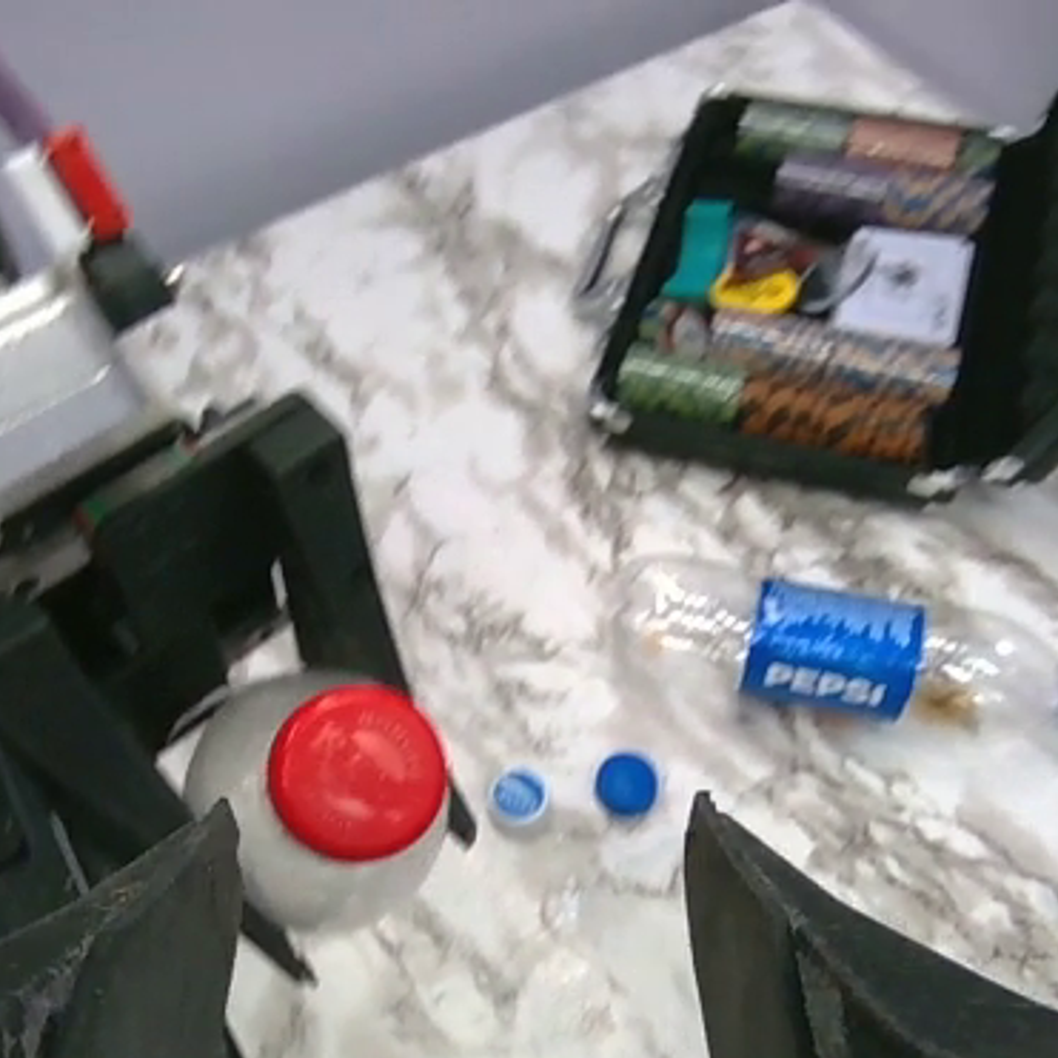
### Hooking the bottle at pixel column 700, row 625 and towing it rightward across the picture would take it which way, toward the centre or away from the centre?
Away from the centre

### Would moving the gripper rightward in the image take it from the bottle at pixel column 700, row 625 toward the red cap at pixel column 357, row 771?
No

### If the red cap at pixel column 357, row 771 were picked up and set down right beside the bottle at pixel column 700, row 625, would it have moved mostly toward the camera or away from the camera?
Away from the camera

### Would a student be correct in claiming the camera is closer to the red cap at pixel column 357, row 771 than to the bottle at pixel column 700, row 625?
Yes

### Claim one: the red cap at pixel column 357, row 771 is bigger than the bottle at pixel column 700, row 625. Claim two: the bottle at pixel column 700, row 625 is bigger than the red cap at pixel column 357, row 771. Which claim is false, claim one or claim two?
Claim one

